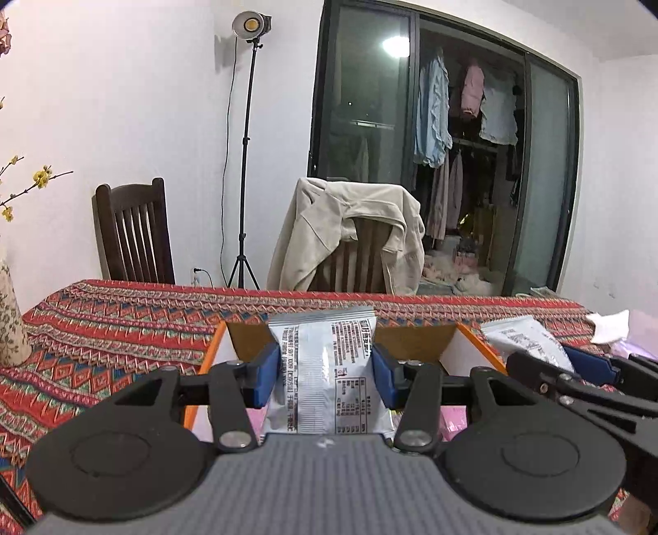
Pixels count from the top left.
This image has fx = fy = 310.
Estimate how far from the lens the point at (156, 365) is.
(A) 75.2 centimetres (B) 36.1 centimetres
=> (B) 36.1 centimetres
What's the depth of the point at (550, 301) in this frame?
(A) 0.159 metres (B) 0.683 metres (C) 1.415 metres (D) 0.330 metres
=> (B) 0.683 metres
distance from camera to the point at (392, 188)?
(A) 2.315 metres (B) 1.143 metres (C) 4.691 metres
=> (B) 1.143 metres
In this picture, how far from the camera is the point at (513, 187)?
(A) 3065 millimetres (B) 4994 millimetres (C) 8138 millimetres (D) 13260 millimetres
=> (A) 3065 millimetres
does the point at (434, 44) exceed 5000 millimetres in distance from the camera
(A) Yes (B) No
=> (B) No
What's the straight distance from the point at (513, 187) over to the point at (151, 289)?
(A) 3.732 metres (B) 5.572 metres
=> (A) 3.732 metres
